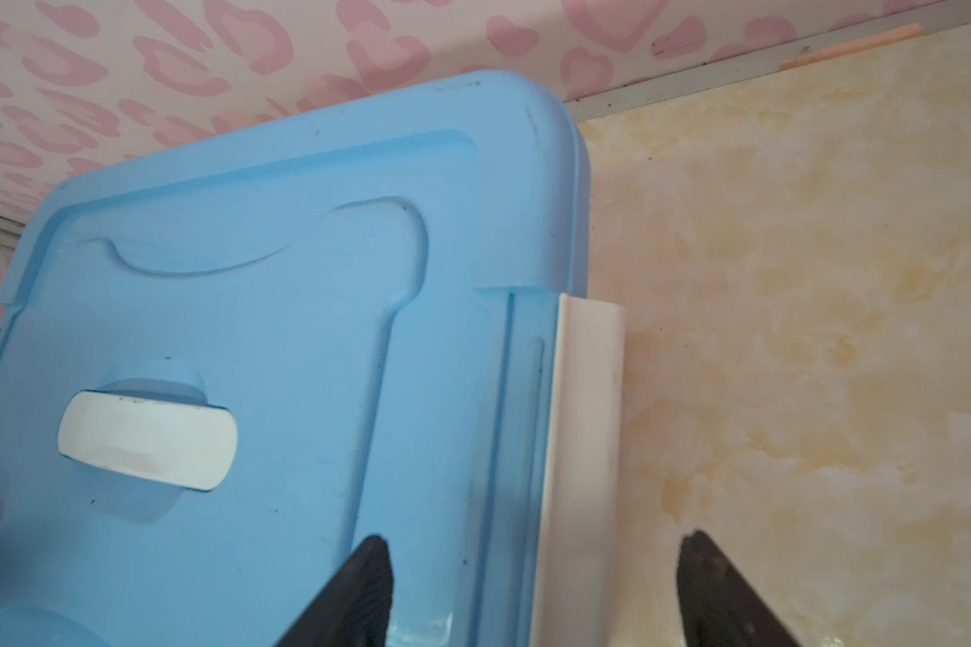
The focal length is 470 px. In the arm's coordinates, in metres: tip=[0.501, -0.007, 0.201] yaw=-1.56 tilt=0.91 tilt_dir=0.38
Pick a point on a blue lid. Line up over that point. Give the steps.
Blue lid: pixel (316, 272)
Going straight down, the gripper lands at: (543, 553)
Error right in the image ~ -0.080 m
Error up in the image ~ 0.077 m
Image right, in the arm's axes = (cos(yaw), sin(yaw)) = (cos(-1.56), sin(-1.56)) = (0.011, -1.000)
Image up, in the arm's axes = (-sin(yaw), cos(yaw)) = (1.000, 0.011)
Move = error right * image right + error up * image up = -0.080 * (0.011, -1.000) + 0.077 * (1.000, 0.011) = (0.076, 0.081) m
Target = tip + move = (0.501, -0.007) + (0.076, 0.081) = (0.577, 0.074) m
Distance to move = sqrt(0.076**2 + 0.081**2) = 0.111 m
Already lined up (within 0.02 m)? 0.111 >= 0.02, so no
